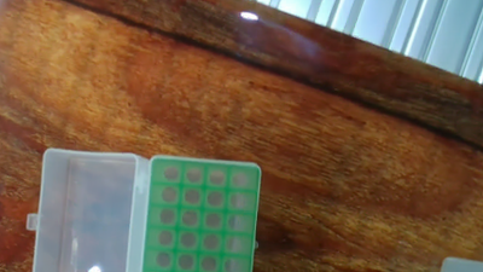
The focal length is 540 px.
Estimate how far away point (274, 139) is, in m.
0.556
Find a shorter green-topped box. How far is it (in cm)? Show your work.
Pixel: (204, 190)
Endpoints: (146, 235), (254, 245)
Span in pixels = √((254 - 146)² + (245 - 235)²) = 108 px
Real span ≈ 8.3 cm
Distance from the camera = focal length × real span / span in pixels = 540 × 8.3 / 108 = 41.5 cm
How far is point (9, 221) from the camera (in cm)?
55.7
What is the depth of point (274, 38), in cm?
55.7
